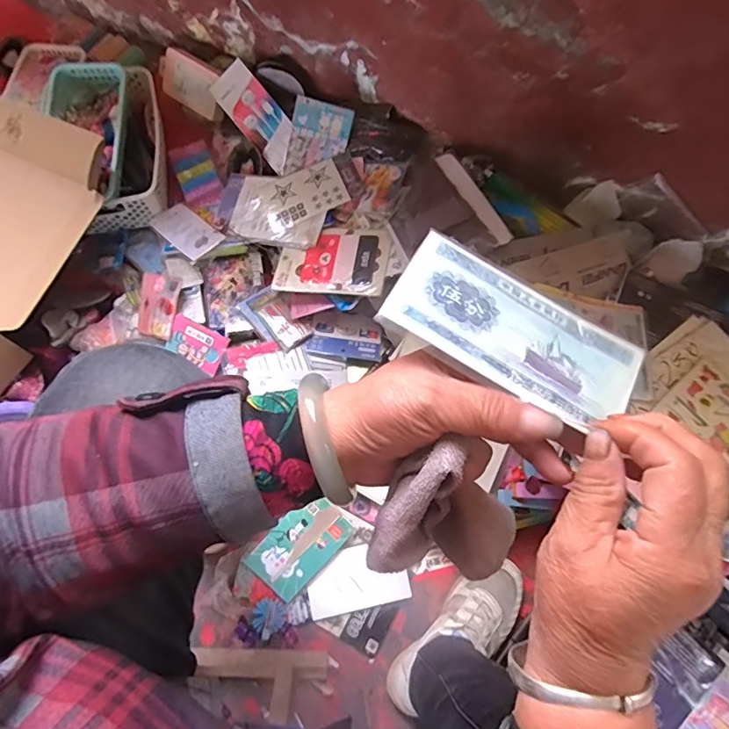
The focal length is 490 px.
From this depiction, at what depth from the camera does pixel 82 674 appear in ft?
0.787

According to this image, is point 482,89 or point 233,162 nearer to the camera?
point 482,89

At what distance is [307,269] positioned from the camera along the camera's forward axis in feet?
2.555

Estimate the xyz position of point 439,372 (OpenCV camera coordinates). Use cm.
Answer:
(3.8, 0.4, 24.7)

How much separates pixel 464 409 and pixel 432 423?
0.016 metres

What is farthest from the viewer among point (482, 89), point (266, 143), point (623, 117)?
point (266, 143)

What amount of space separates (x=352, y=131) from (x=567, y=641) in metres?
0.806

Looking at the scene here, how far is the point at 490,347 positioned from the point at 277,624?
0.626m

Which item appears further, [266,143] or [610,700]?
[266,143]

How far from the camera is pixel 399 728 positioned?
68.3cm

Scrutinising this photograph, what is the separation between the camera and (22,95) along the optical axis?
91.0cm

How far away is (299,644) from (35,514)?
571 millimetres

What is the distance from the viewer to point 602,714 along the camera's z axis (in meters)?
0.212

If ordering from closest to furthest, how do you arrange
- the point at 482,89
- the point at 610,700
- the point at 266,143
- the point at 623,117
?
the point at 610,700 < the point at 623,117 < the point at 482,89 < the point at 266,143

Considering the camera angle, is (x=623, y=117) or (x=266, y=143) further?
(x=266, y=143)

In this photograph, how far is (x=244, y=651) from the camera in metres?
0.691

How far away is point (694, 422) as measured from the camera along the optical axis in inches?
24.53

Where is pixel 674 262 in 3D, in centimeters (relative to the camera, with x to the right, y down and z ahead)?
(48.4, -16.0, 76.6)

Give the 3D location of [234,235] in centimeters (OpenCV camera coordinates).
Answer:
(-21.8, -21.7, 82.8)

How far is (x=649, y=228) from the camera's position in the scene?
79.6cm

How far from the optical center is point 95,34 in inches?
39.42

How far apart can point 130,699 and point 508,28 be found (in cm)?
77.4
